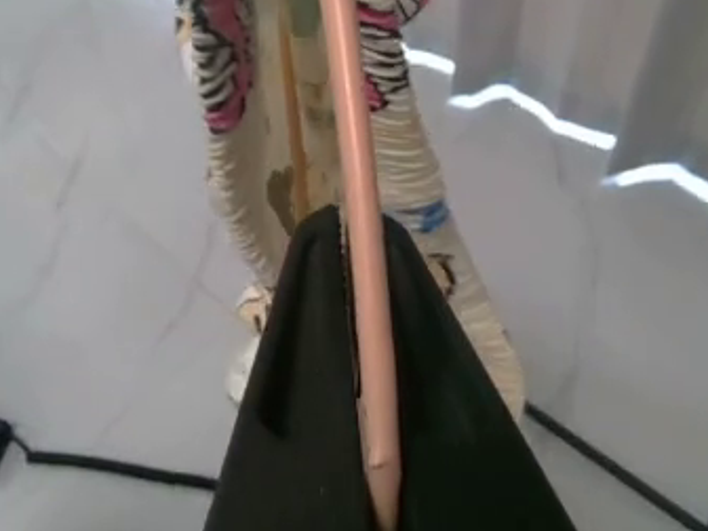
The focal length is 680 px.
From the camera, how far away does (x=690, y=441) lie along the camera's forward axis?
45.13 inches

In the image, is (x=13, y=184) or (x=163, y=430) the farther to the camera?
(x=13, y=184)

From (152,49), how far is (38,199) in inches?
21.42

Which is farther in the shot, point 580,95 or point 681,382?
point 580,95

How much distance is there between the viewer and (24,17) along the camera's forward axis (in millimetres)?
1900

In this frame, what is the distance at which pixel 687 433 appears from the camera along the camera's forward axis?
1153 mm

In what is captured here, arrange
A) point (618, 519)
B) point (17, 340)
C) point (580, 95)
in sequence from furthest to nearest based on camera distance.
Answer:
point (580, 95), point (17, 340), point (618, 519)

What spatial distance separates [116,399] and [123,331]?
14.2 cm

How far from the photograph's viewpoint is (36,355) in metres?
1.257

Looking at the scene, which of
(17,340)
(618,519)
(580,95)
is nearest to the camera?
(618,519)

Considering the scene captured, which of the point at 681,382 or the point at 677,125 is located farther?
the point at 677,125

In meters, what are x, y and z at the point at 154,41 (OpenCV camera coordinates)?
(-0.545, -0.614, 1.792)

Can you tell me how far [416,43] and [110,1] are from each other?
926 mm

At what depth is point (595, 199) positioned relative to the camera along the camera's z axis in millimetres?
1440

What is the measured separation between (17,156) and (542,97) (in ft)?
4.095

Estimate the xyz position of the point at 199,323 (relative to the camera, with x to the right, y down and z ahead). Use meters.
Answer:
(-0.302, 0.112, 1.297)

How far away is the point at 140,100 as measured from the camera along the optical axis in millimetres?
1660

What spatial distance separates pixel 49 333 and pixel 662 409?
1116 millimetres

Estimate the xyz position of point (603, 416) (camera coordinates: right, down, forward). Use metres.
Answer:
(0.411, 0.250, 1.175)

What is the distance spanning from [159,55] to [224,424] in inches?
41.87

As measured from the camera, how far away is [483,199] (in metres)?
1.460

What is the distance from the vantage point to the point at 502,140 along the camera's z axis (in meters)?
1.550

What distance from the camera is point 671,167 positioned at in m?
1.440
